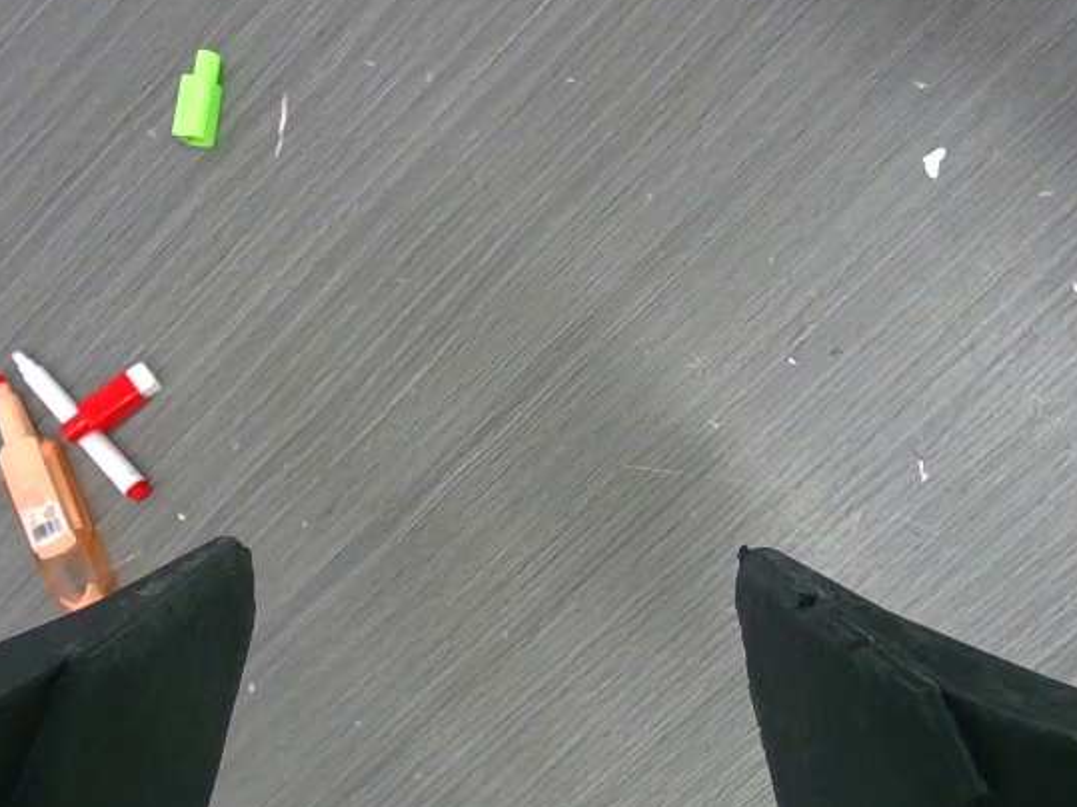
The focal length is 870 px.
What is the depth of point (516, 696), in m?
0.319
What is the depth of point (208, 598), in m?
0.126
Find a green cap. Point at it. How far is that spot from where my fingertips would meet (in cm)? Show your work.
Where the fingertips would meet: pixel (493, 558), depth ≈ 14.9 cm
Green cap: pixel (198, 84), depth ≈ 33.1 cm
Forward = object depth − fingertip depth = 33.1 − 14.9 = 18.2 cm
Right of the fingertips ≈ -11.7 cm
Down from the fingertips ≈ -16.1 cm
Straight-line distance = √(forward² + right² + down²) = √(18.2² + (-11.7)² + (-16.1)²) = 27.0 cm
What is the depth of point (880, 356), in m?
0.297
